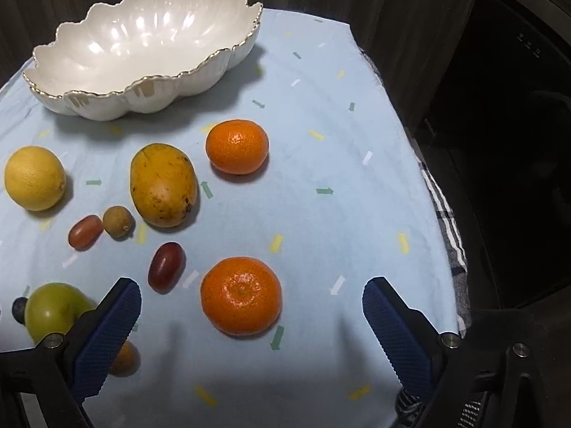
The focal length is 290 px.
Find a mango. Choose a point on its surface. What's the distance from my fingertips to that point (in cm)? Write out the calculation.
Where the fingertips would meet: pixel (253, 277), depth: about 12.9 cm
Mango: pixel (164, 185), depth: about 18.2 cm
Ahead = object depth - fingertip depth = 18.2 - 12.9 = 5.3 cm
Right of the fingertips: about -5.8 cm
Down from the fingertips: about -4.5 cm
Total distance = sqrt(ahead^2 + right^2 + down^2) = sqrt(5.3^2 + (-5.8)^2 + (-4.5)^2) = 9.1 cm
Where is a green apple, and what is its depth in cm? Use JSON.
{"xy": [55, 311], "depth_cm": 12.4}
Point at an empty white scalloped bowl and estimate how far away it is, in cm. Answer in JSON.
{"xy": [150, 55], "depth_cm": 32.4}
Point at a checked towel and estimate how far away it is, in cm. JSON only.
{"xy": [447, 232], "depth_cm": 20.1}
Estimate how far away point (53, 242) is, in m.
0.189
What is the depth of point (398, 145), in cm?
23.3
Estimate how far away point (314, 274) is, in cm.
17.9
